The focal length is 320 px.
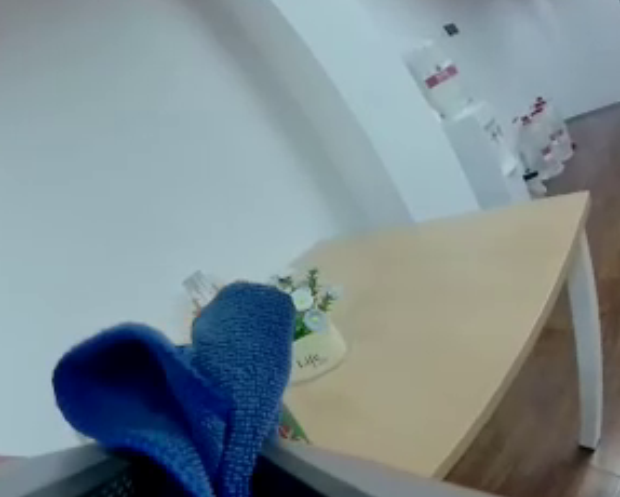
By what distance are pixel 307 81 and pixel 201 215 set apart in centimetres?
75.7

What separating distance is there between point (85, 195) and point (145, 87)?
51.3cm

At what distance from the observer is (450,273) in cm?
66.9

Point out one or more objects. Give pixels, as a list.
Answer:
- bunched blue cloth [195,444]

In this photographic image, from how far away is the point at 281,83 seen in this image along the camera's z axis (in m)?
1.48

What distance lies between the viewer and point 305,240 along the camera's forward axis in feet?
4.71

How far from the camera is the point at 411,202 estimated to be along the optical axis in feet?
4.80

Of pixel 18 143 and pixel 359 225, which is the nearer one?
pixel 18 143

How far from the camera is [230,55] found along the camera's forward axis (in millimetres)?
1353

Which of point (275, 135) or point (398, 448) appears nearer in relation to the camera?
point (398, 448)

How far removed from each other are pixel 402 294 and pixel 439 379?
266mm

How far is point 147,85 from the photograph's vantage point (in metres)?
1.13

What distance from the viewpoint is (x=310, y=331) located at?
0.54 metres

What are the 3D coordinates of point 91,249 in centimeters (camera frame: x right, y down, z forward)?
(-74.1, -0.8, 95.2)

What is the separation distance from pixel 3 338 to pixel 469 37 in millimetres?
3688

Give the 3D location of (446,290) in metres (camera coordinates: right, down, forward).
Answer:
(0.257, 0.075, 0.625)

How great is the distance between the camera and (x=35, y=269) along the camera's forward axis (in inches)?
32.81

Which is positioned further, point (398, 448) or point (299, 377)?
point (299, 377)
